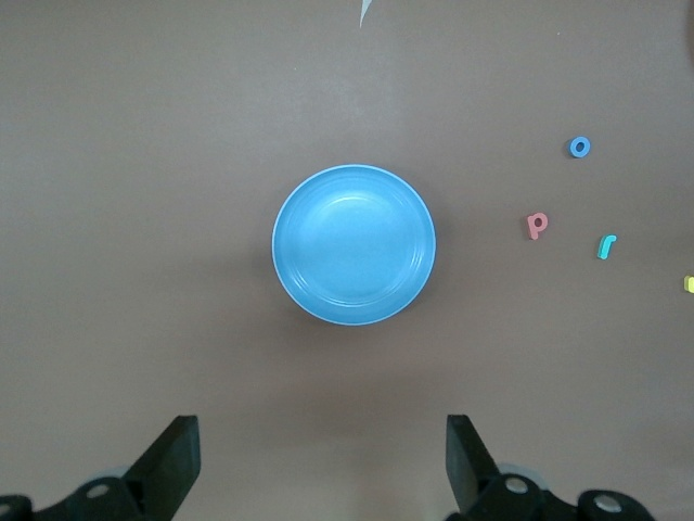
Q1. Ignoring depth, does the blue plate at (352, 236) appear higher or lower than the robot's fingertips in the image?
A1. higher

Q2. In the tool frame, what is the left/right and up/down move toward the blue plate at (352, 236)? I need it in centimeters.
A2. right 1.3, up 6.7

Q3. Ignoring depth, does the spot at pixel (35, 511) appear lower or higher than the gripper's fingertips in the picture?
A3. lower

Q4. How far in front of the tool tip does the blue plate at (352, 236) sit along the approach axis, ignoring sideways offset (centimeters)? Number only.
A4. 36.5

